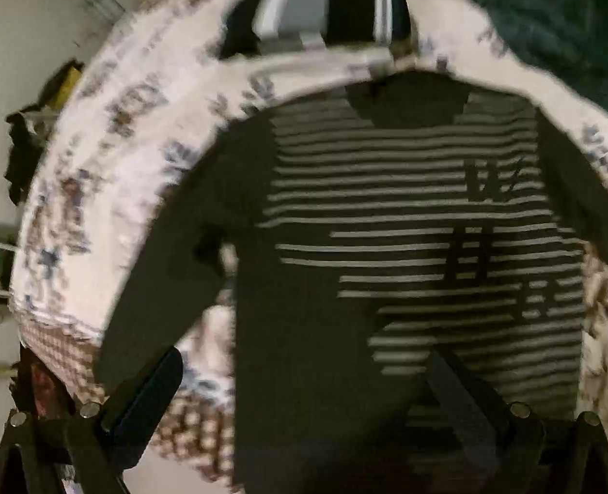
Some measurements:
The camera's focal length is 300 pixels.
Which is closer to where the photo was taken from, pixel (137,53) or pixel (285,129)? pixel (285,129)
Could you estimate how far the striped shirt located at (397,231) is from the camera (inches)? 13.2 inches
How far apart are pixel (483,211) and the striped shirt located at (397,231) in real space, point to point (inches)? 4.3 inches
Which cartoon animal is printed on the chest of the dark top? There is no cartoon animal on it; the chest has pale stripes and dark letter-like marks.
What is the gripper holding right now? Nothing
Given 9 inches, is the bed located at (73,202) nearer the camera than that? no
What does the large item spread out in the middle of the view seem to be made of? Fabric
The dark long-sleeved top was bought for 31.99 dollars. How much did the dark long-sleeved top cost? 31.99 dollars
